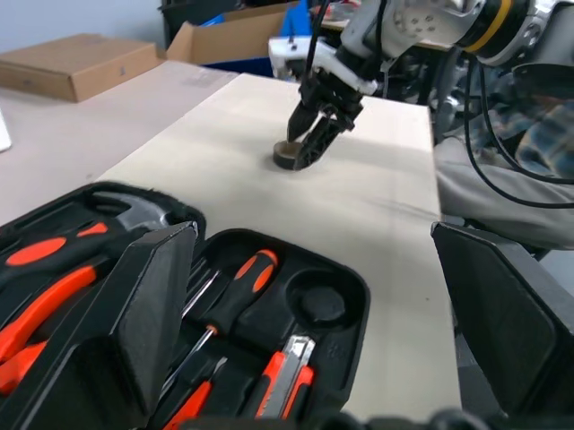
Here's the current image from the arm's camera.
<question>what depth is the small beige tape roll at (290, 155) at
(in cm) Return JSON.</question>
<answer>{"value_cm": 42.9}</answer>
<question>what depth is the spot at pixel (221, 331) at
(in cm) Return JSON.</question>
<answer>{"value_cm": 23.2}</answer>
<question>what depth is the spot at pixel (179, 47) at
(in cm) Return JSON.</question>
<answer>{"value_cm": 99.2}</answer>
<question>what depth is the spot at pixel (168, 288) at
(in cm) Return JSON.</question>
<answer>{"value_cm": 8.0}</answer>
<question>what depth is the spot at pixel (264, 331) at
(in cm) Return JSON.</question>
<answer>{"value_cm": 23.7}</answer>
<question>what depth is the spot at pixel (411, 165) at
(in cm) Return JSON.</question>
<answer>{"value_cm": 48.6}</answer>
